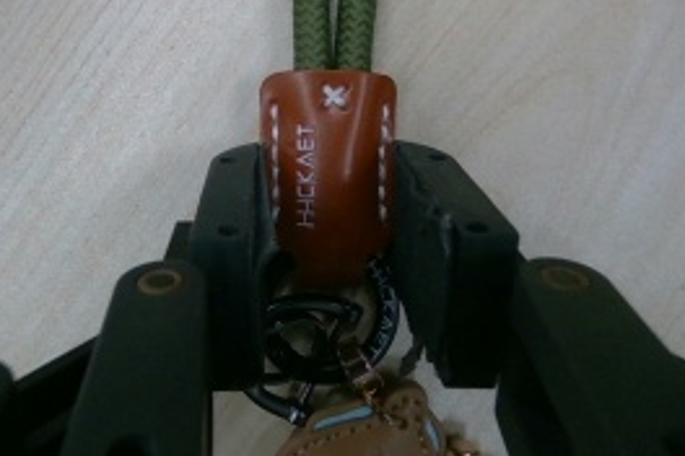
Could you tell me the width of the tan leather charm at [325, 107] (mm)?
19 mm
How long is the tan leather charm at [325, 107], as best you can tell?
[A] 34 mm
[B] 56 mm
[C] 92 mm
[A]
